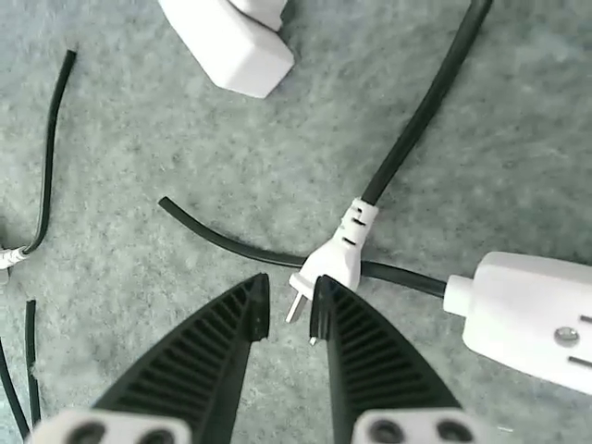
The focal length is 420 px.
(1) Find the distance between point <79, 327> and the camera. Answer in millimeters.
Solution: 249 mm
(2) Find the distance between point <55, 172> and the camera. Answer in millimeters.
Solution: 238 mm
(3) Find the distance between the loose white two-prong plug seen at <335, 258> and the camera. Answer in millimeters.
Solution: 145 mm
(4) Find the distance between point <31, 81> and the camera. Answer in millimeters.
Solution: 236 mm
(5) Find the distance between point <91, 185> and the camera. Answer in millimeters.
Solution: 224 mm
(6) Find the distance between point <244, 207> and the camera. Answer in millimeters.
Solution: 177 mm
